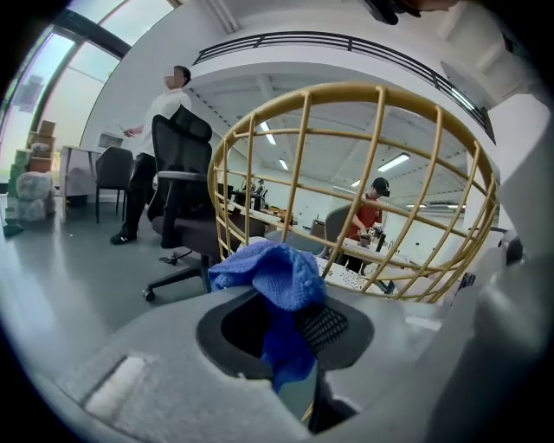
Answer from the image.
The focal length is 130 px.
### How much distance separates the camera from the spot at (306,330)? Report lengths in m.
0.077 m

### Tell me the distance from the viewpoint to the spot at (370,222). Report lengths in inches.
55.1 in

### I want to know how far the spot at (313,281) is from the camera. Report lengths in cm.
7.3 cm

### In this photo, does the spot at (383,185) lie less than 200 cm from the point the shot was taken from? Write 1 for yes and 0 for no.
1

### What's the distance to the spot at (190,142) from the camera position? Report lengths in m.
0.710 m

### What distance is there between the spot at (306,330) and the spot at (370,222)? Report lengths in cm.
171.2 cm

